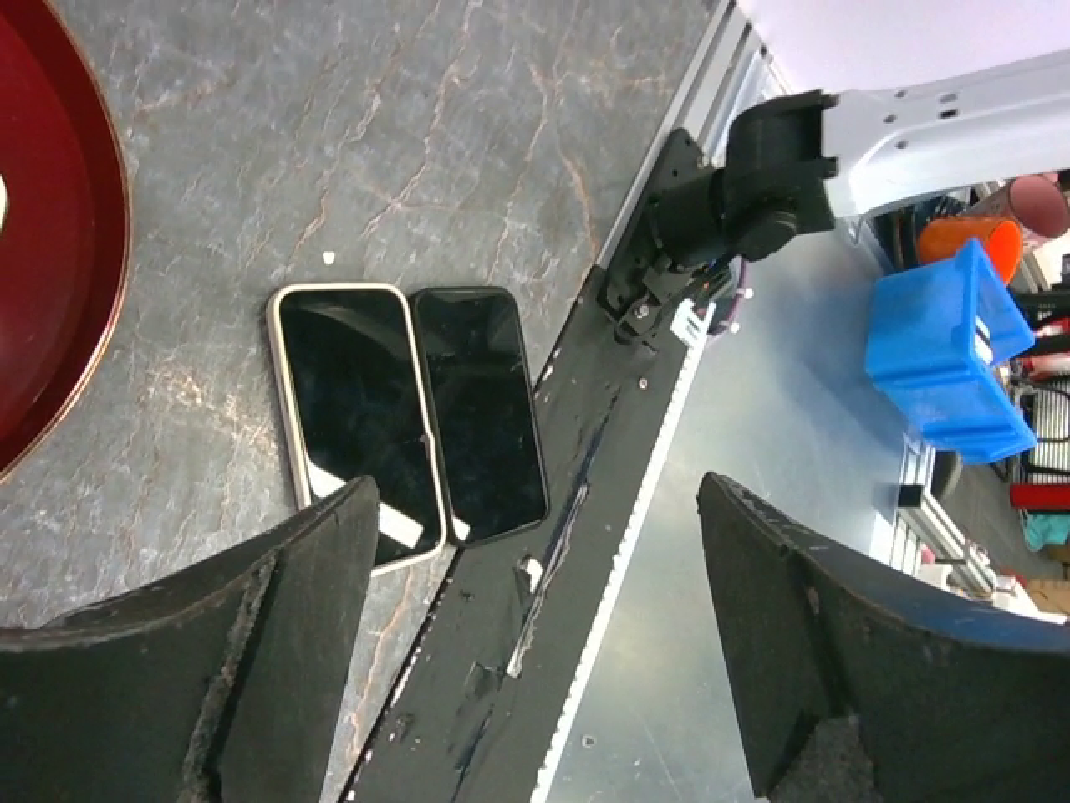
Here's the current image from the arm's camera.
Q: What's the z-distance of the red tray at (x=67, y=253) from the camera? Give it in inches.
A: 10.6 in
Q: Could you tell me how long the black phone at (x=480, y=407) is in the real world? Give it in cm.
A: 14.7 cm
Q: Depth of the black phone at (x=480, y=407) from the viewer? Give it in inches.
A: 15.2 in
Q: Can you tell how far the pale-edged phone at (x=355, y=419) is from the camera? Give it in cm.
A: 33.6 cm
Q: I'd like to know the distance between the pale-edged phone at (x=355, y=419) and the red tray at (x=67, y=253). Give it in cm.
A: 14.0 cm
